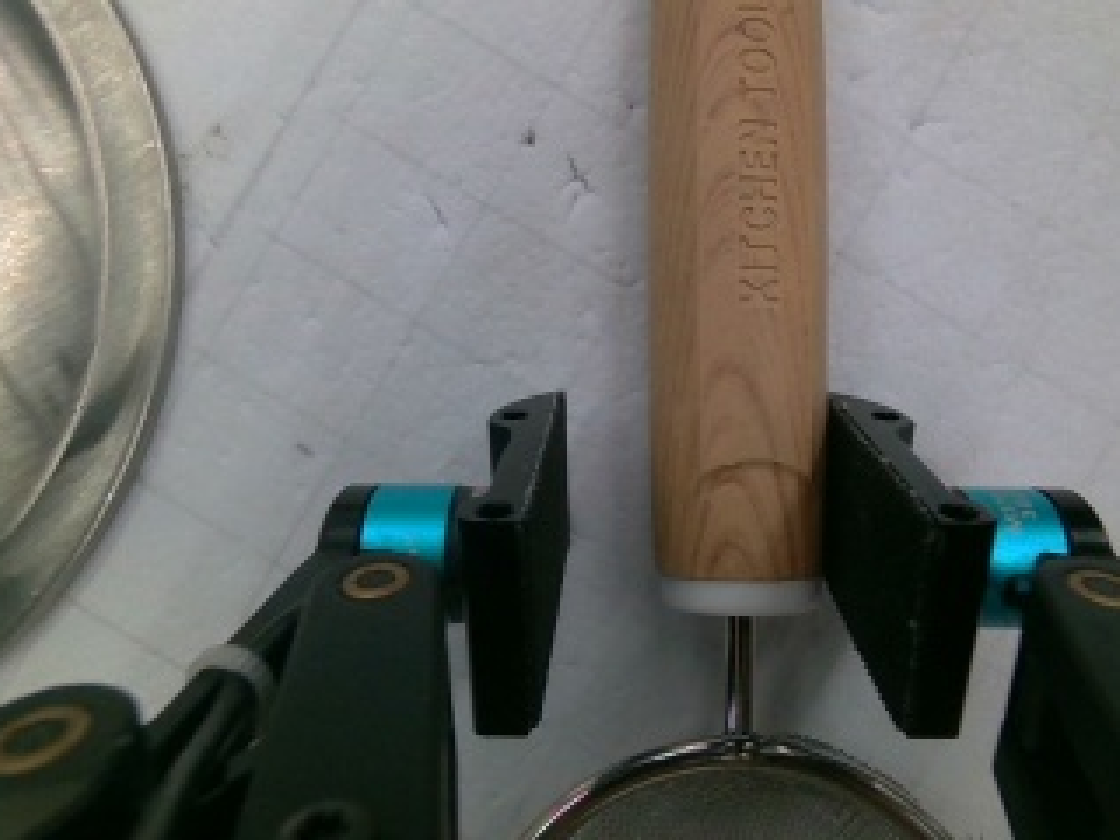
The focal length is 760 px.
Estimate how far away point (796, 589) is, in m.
0.087
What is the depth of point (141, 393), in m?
0.106
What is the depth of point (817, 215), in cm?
9.9
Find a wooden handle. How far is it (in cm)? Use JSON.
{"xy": [736, 47], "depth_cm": 9.5}
